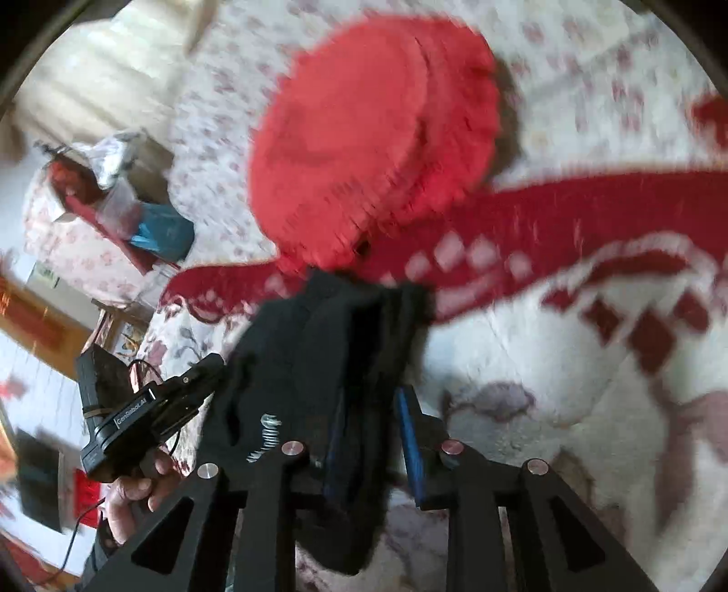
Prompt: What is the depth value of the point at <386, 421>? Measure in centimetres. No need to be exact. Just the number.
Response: 15

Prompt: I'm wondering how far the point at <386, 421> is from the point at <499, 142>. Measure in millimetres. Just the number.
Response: 336

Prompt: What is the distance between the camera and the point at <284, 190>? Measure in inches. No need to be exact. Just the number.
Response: 12

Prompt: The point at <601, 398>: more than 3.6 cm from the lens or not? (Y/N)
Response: Y

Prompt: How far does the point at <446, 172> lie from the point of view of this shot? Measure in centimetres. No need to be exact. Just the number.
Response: 23

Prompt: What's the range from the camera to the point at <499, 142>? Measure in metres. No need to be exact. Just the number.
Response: 0.26

